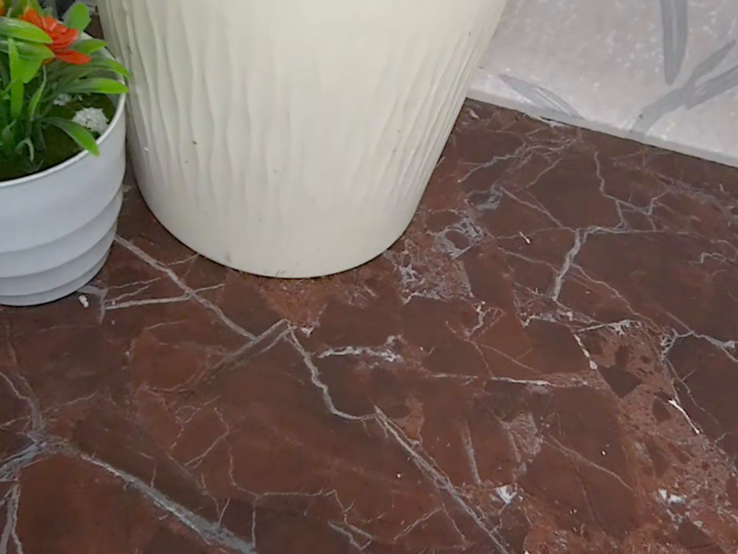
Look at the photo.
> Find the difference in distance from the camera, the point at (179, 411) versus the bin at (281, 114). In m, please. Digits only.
0.049
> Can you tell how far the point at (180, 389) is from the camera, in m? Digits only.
0.375
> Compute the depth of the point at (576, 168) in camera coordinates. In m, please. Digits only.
0.562
